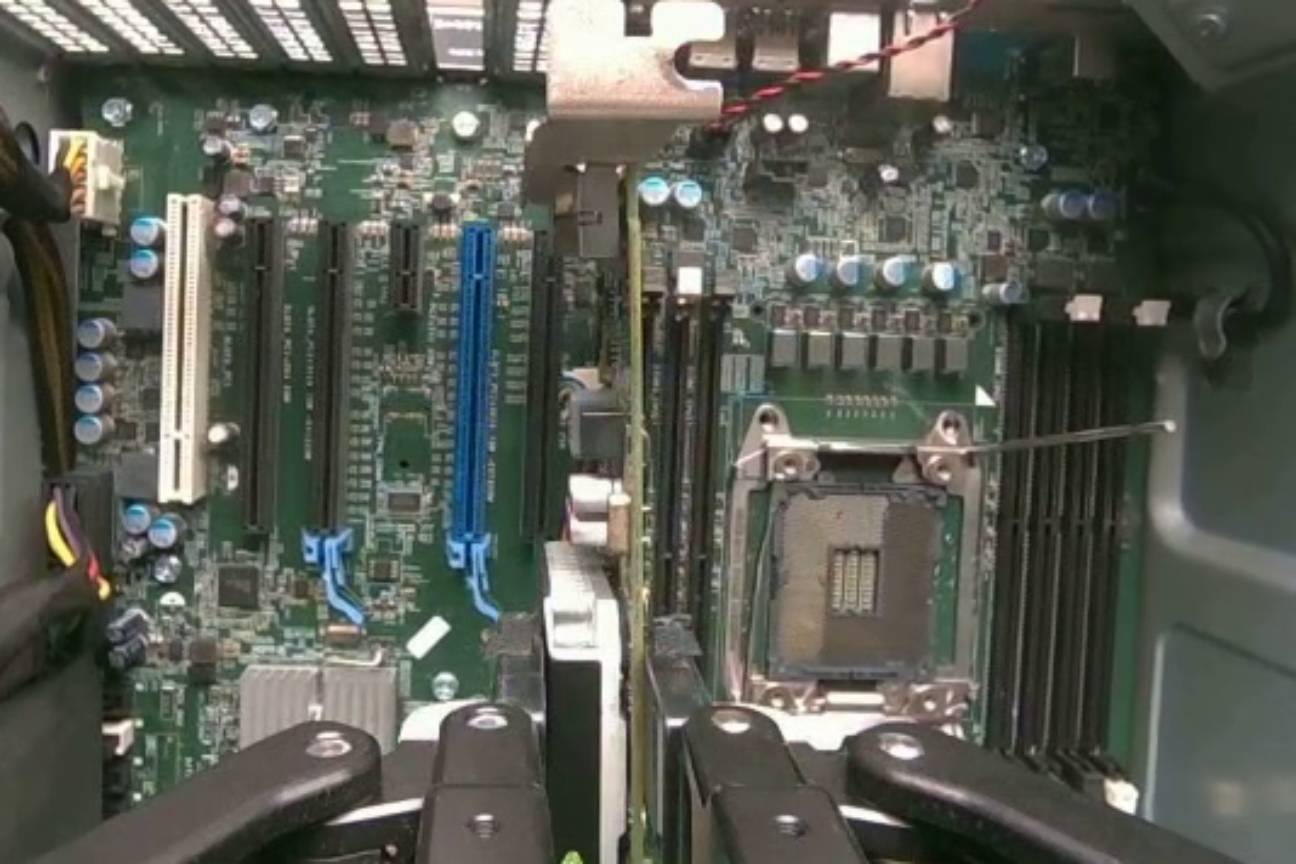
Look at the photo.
For someone behind the camera facing the same way, is the bare processor socket on their right-hand side?
A. yes
B. no
A. yes
Would a small pan to the left move the bare processor socket closer to the edge of the picture?
A. no
B. yes
B. yes
